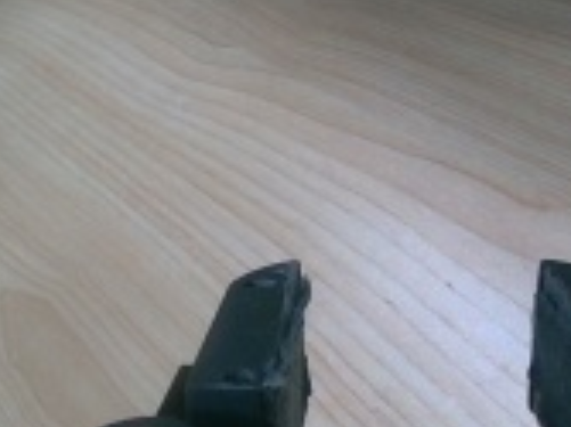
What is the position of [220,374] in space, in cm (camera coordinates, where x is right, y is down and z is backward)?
(-0.6, 1.6, -7.4)

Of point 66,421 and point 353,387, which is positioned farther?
point 66,421

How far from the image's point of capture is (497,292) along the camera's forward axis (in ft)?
0.636

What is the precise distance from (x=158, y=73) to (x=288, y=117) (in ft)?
0.252

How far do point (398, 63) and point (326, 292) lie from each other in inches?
3.60

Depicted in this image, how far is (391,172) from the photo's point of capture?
0.770 feet

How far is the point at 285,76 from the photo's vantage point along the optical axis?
28.5 cm

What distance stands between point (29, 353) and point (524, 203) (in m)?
0.170

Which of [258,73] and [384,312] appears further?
[258,73]

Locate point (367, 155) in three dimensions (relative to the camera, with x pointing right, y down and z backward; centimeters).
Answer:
(2.7, -1.9, -24.3)

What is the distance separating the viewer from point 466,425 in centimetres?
17.6

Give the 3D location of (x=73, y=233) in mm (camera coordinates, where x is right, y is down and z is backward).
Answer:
(-77, 8, -284)

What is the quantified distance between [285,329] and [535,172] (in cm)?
14.8

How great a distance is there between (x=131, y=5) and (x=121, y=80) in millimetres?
52

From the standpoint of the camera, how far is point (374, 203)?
23.0cm

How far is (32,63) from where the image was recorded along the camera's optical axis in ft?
1.213

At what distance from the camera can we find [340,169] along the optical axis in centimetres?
24.5

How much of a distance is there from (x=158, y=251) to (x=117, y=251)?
0.71 inches

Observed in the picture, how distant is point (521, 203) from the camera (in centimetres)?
20.7

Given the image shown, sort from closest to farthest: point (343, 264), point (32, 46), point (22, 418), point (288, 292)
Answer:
point (288, 292) < point (343, 264) < point (22, 418) < point (32, 46)

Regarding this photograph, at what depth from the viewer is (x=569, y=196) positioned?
201 mm

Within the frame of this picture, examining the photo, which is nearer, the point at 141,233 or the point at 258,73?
the point at 141,233

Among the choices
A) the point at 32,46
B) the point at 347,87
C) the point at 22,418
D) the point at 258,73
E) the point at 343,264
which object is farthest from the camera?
the point at 32,46
